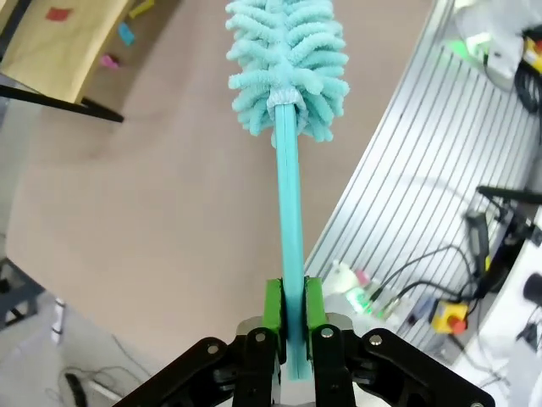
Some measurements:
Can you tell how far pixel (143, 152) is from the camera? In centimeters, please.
about 49 cm
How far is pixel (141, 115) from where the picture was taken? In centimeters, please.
about 48 cm
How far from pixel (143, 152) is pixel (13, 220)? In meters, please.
about 0.37 m
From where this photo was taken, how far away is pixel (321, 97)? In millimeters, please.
about 140 mm
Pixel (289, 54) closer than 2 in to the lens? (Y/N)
N
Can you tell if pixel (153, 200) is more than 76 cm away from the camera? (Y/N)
N
